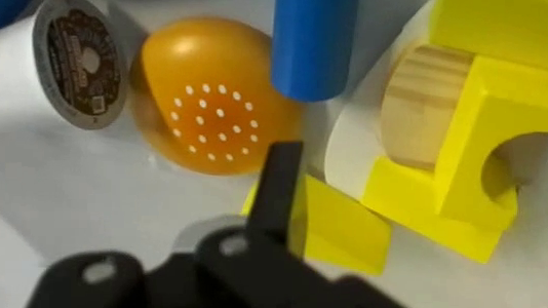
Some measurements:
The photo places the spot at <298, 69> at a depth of 10.4 in.
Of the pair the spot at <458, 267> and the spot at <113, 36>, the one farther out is the spot at <458, 267>.
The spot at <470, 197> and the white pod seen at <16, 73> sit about 6.6 in from each other.
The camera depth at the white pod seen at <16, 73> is 10.5 in.
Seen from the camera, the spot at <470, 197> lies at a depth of 11.0 in.
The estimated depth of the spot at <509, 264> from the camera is 13.8 in.
